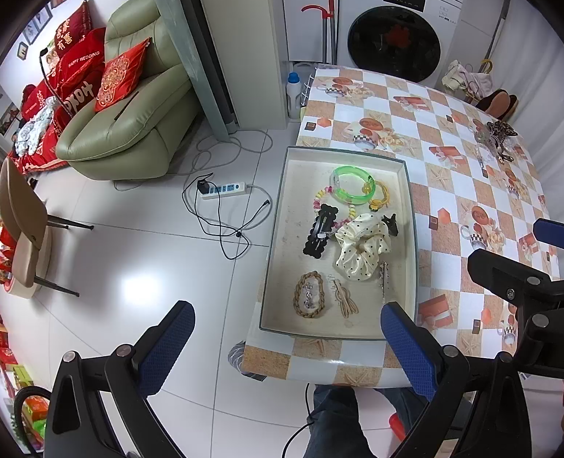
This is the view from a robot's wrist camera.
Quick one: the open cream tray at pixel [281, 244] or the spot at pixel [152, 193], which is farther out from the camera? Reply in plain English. The spot at pixel [152, 193], by depth.
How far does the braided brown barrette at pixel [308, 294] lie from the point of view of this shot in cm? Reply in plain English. About 30.2 cm from the camera.
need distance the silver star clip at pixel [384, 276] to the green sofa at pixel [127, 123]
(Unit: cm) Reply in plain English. Close to 94.6 cm.
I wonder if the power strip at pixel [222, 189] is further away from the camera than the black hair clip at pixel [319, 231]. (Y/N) Y.
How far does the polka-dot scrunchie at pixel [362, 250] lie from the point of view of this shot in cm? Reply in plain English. 29.9 cm or so.
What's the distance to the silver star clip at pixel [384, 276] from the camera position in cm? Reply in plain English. Estimated at 30.1 cm.
